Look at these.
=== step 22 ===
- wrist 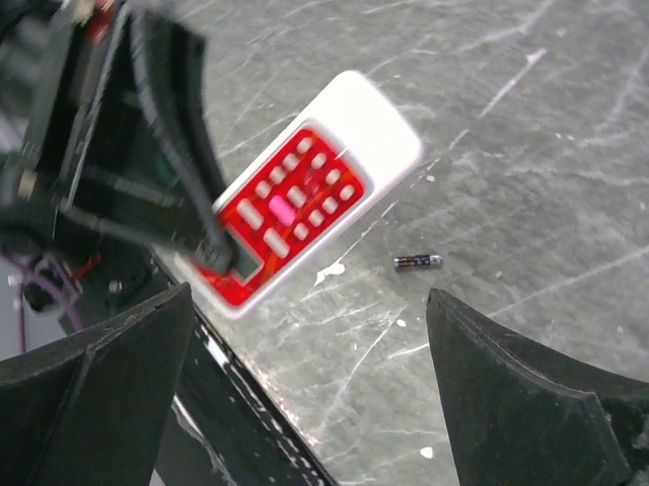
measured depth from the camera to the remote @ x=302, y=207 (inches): 8.1
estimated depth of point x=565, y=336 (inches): 14.0
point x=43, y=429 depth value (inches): 2.8
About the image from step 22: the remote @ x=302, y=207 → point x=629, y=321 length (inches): 11.8
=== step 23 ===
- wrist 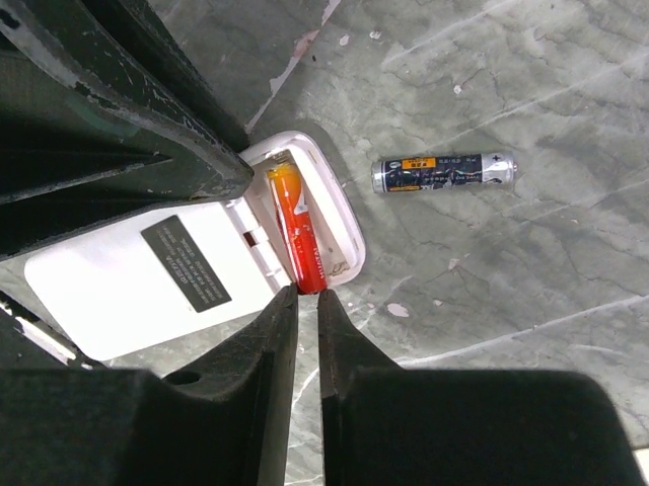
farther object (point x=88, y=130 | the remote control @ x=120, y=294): remote control @ x=120, y=294
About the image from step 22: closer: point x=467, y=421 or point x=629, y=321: point x=467, y=421
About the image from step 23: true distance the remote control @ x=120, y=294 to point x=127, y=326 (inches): 0.8
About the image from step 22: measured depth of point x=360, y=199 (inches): 7.8
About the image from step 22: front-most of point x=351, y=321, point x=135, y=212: point x=135, y=212
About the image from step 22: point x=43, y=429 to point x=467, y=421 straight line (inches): 3.5
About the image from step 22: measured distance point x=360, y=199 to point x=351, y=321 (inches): 8.9
